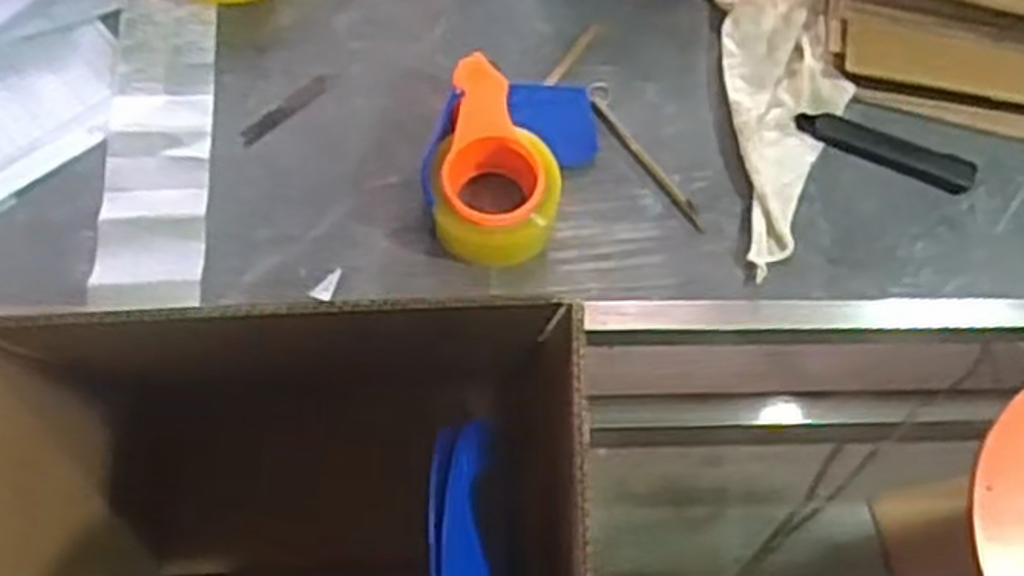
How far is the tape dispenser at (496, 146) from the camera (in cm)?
86.7
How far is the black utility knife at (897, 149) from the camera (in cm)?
91.3
